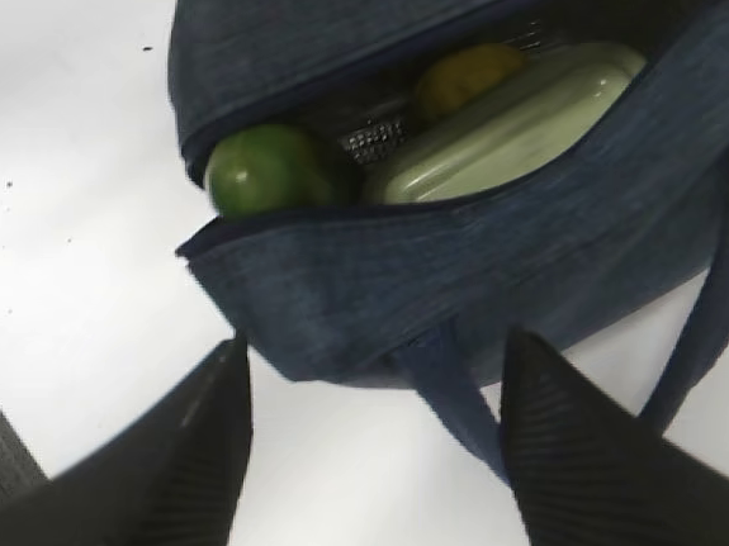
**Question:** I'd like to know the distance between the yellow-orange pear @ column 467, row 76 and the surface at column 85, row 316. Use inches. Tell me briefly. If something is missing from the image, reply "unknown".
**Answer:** Roughly 9.6 inches.

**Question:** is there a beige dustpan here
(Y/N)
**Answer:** N

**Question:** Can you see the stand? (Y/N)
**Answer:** N

